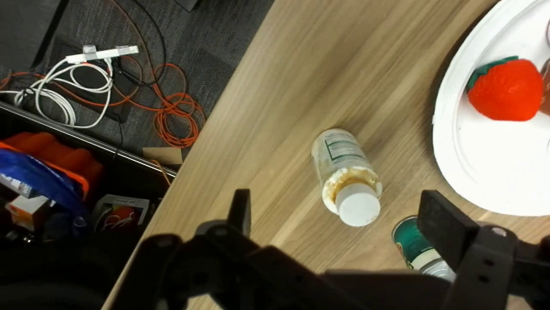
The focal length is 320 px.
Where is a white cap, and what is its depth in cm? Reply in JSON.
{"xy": [358, 203], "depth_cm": 19.8}
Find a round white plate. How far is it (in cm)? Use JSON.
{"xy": [491, 152], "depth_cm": 28.6}
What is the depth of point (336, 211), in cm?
22.1
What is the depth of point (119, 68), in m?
1.308
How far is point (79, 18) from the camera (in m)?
1.228
